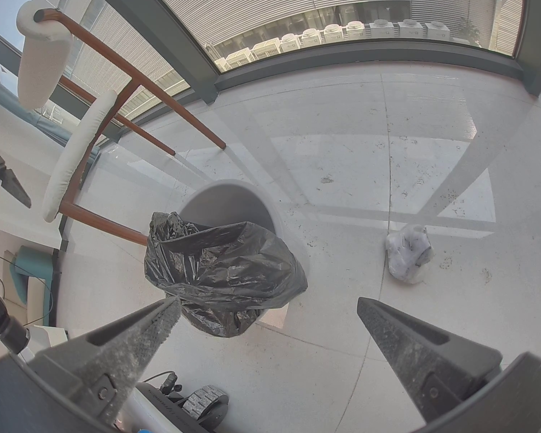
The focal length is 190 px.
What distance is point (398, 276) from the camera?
0.31 meters

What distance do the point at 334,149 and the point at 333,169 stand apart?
0.07m

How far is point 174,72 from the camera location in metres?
0.81

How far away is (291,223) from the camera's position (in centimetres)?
47.7

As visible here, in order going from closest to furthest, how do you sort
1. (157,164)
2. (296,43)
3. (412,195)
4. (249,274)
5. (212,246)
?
(249,274) < (212,246) < (412,195) < (296,43) < (157,164)

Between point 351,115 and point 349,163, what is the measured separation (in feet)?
0.58

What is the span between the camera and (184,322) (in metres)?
0.52

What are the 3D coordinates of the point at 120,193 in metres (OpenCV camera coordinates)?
(-0.997, -0.143, 1.032)

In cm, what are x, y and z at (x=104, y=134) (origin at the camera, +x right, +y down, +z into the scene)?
(-169.0, -81.8, 141.1)

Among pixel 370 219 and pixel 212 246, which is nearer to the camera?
pixel 212 246

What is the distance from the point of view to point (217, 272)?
0.20 meters

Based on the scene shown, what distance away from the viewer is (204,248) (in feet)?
0.81

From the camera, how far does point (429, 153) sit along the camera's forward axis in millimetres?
368

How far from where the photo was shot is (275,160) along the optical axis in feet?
1.84

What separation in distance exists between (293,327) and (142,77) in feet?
2.44

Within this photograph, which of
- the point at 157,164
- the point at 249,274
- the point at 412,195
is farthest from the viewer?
the point at 157,164

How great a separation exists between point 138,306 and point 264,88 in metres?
1.08

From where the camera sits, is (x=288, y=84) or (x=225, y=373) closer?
(x=225, y=373)

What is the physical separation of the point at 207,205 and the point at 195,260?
0.11m

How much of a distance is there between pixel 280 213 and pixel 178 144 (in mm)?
708

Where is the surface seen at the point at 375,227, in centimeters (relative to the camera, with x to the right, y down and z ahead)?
(23.6, 2.6, 38.5)

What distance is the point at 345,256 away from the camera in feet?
1.30

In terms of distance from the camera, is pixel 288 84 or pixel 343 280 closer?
pixel 343 280
